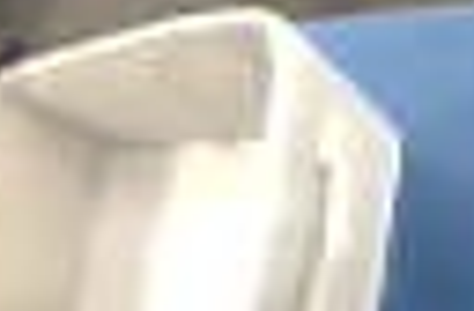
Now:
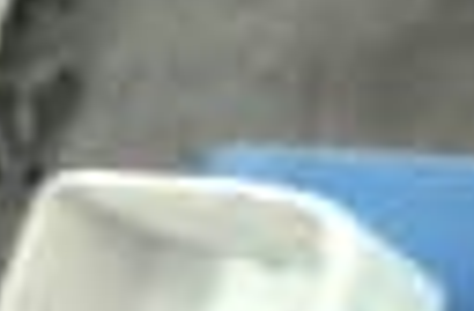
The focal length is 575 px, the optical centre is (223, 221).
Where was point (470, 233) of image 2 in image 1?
[423, 74]
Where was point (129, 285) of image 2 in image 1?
[82, 190]
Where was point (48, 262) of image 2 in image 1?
out of view
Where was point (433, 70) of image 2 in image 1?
out of view
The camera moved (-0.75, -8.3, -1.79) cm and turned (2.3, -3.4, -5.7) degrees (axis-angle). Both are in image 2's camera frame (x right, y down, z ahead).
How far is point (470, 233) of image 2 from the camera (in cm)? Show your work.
Match in image 1: (423, 74)
Lens distortion: too large to triangulate
Estimated depth ≈ 40.7 cm
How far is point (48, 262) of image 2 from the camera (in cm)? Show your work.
Match in image 1: out of view, so can't triangulate
Estimated depth ≈ 51.3 cm
